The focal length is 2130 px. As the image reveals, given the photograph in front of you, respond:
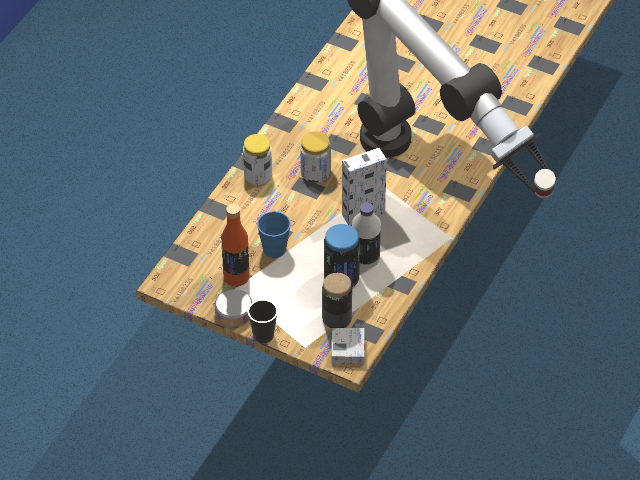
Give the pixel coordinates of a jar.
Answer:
[342,252]

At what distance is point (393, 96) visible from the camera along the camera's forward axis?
4.997m

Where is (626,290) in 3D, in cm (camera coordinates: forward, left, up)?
(580.9, -83.7, -13.8)

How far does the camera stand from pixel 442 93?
4739 mm

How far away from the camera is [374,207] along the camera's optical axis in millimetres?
4951

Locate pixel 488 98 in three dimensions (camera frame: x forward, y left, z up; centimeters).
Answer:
(470.1, -37.2, 31.3)

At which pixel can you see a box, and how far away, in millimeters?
[348,346], 4692 millimeters

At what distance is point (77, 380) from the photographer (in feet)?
18.411

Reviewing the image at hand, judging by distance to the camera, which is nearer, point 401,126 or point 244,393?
point 401,126

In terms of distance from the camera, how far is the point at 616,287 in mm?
5816

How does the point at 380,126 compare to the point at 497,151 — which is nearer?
the point at 497,151

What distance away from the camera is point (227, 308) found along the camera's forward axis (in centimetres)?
475.4

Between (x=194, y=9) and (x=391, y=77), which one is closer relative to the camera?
(x=391, y=77)

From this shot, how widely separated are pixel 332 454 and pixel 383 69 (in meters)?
1.084

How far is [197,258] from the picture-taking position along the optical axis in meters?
4.897

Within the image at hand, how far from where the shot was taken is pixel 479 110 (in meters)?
4.695

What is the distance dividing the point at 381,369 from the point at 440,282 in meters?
0.344

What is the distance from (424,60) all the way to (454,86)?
0.110 m

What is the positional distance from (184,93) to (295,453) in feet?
4.422
